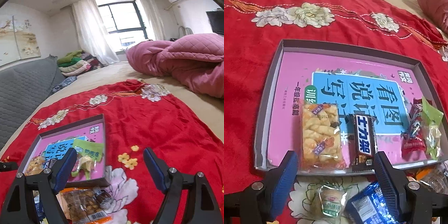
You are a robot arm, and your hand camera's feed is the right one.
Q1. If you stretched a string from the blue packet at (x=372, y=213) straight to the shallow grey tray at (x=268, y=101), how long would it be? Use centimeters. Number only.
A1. 20

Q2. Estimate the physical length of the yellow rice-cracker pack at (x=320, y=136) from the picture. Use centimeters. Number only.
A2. 8

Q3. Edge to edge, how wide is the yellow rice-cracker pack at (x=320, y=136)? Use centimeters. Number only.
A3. 4

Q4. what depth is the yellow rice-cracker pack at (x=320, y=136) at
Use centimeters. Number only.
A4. 19

